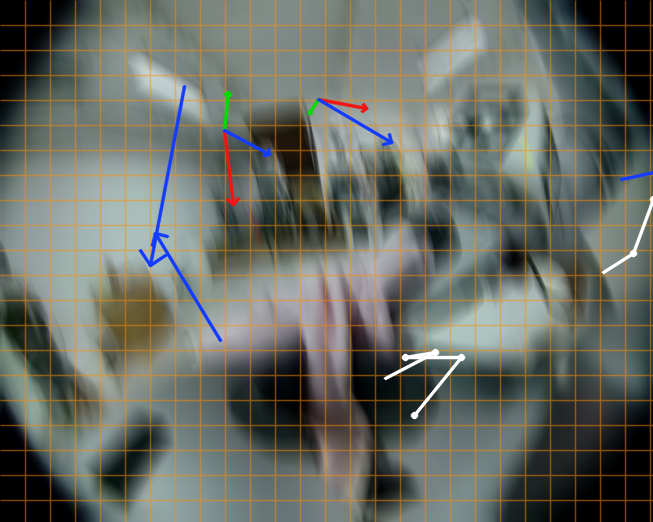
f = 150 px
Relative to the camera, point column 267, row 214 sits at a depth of 2.44m.
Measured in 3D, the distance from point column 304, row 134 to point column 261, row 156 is 1.18m.
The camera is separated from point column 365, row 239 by 2.63m.
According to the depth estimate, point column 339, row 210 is 3.14m from the camera.
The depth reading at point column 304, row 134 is 2.94m.
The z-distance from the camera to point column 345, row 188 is 2.98m.
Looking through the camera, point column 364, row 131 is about 2.34m away.
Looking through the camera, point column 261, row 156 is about 2.61m away.
